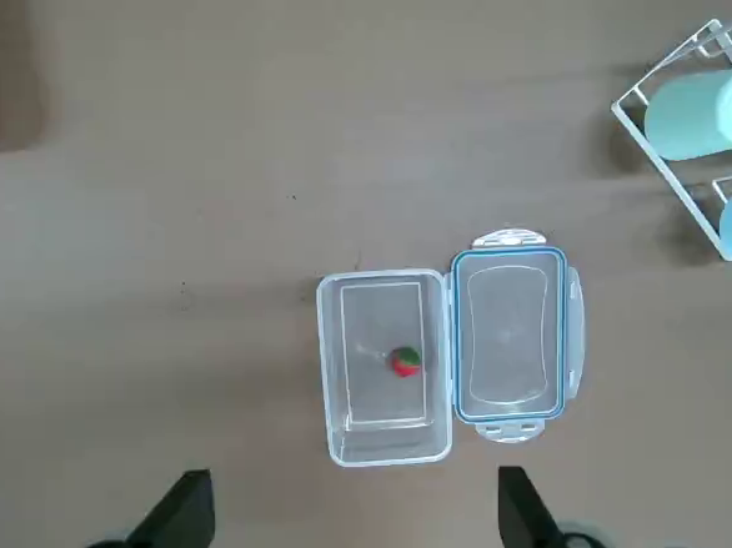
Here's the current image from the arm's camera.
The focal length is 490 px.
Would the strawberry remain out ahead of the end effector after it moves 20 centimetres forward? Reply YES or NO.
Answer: YES
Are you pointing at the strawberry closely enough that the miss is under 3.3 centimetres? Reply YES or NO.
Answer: NO
